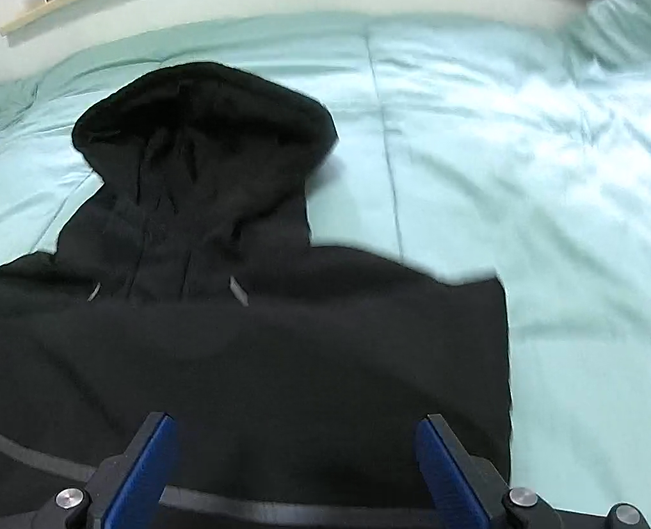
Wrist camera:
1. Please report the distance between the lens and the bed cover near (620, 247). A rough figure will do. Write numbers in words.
Twenty-nine centimetres
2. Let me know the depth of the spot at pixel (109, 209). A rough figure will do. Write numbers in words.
Thirty-two centimetres
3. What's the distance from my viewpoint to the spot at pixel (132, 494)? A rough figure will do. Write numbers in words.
Seven centimetres
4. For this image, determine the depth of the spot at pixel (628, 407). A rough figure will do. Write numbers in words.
Nineteen centimetres
